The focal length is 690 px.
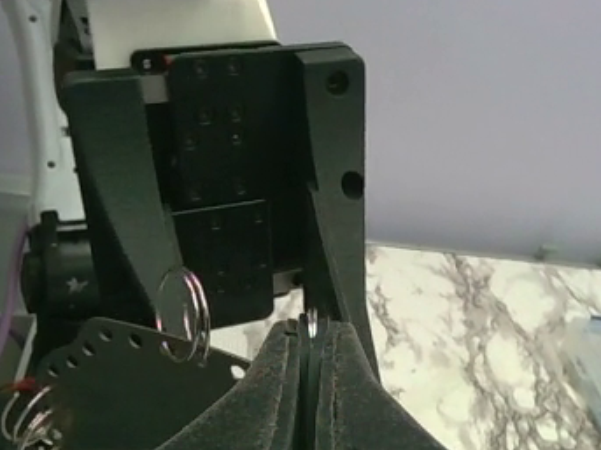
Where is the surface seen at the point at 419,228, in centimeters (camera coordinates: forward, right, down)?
(92.2, 16.1, 0.5)

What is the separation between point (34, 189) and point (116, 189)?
1.151ft

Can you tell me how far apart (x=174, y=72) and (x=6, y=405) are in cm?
43.7

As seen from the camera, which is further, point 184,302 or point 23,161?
point 23,161

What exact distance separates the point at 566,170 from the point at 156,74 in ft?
2.572

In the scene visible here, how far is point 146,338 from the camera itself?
0.179 metres

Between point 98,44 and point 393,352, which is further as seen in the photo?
point 393,352

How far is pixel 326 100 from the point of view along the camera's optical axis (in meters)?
0.216

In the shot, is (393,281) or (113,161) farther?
(393,281)

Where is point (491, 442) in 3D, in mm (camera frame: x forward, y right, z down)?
(612, 175, 199)

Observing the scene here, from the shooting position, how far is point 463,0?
760 millimetres

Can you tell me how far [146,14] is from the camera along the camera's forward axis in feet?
0.716

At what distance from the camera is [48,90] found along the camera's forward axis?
519 millimetres

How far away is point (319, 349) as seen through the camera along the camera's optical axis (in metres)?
0.120

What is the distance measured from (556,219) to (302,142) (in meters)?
0.796

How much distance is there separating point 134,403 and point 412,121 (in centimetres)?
70.6

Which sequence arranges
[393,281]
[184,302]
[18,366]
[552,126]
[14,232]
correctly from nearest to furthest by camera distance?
[184,302], [18,366], [14,232], [393,281], [552,126]

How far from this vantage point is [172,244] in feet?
0.679

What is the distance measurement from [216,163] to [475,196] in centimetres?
72.2

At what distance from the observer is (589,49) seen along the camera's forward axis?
0.804m

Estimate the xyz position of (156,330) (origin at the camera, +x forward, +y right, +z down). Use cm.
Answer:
(19.5, -4.0, 3.0)

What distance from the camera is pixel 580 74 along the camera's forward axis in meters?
0.820

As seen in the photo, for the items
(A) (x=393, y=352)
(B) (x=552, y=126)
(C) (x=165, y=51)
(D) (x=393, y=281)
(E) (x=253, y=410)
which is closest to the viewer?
(E) (x=253, y=410)
